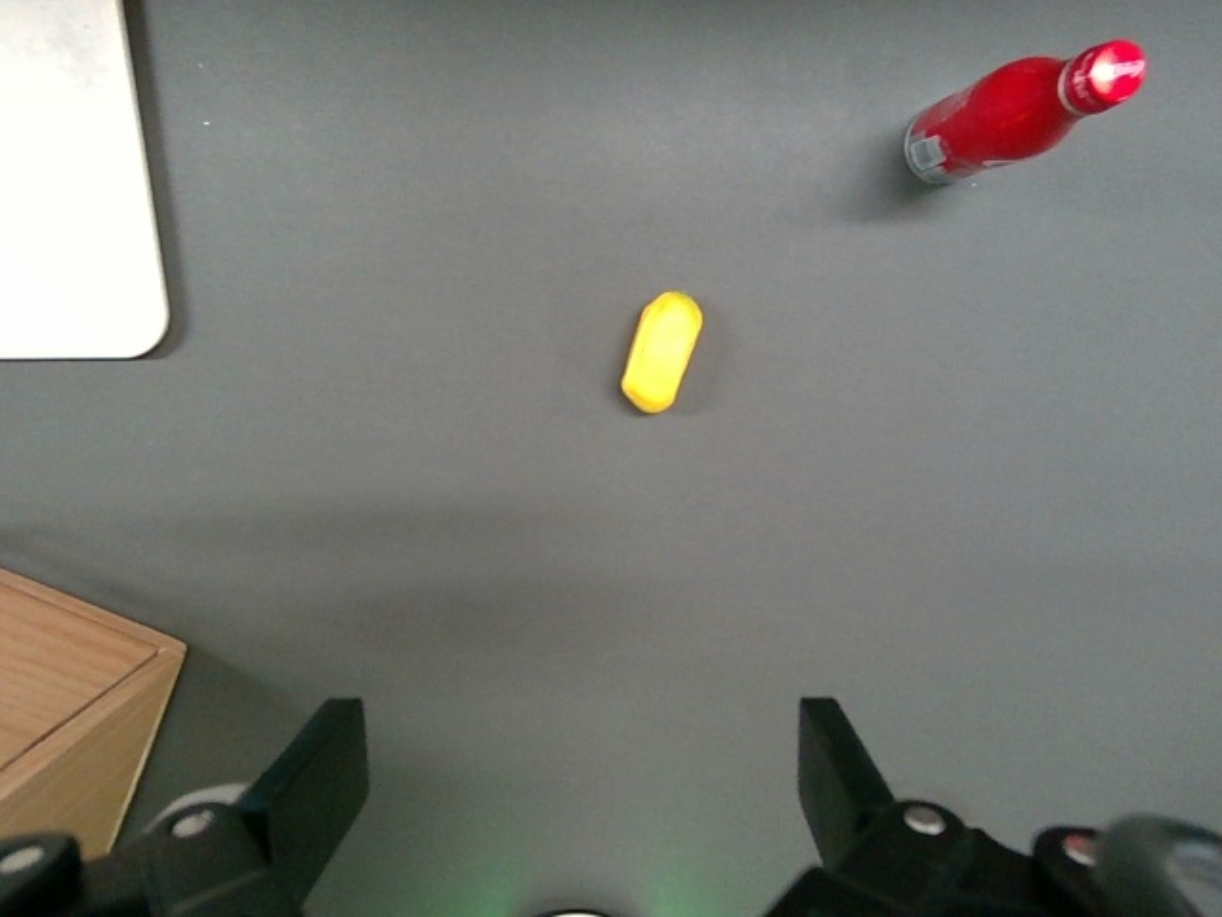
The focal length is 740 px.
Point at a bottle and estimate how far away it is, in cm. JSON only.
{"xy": [1024, 106], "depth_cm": 36.8}
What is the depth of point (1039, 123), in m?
0.367
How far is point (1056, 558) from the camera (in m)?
0.574
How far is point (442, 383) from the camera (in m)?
0.529
